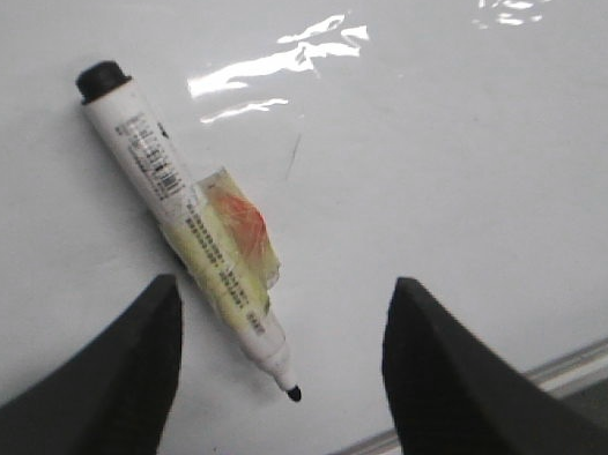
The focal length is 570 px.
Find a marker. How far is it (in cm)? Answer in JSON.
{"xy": [115, 103], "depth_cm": 16.0}
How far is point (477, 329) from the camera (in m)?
0.239
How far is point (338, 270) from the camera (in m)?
0.216
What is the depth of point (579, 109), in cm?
22.6
